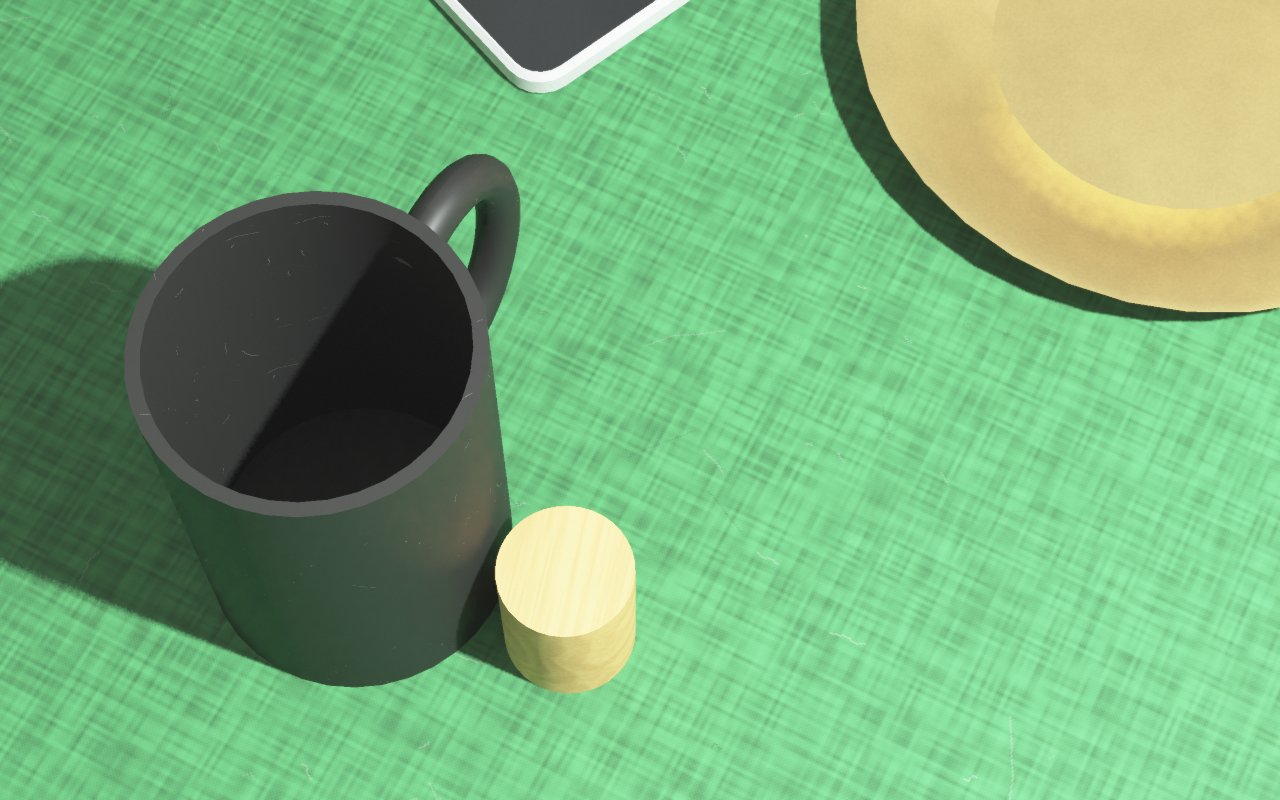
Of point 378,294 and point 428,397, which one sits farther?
point 428,397

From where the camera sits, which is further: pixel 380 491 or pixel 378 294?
pixel 378 294

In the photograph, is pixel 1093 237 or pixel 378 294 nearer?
pixel 378 294

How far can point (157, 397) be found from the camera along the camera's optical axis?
0.475 meters

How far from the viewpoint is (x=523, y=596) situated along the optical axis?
0.504 m

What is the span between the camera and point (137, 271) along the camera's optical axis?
0.580m

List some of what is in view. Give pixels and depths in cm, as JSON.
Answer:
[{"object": "mug", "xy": [331, 405], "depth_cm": 55.6}]

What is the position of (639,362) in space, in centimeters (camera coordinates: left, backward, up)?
(0.0, -56.9, 0.9)

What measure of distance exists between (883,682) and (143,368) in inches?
7.13

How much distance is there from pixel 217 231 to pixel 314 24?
0.153m

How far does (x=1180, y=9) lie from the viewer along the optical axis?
1.993 ft

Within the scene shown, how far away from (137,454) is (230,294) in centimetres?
8.2

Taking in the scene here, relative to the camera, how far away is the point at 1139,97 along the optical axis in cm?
59.6

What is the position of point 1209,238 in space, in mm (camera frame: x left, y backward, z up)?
(-136, -573, 39)

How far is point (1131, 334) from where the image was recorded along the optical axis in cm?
57.2

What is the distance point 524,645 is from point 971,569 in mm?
107

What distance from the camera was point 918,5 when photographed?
23.51 inches

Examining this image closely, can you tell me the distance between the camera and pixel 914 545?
0.549 m
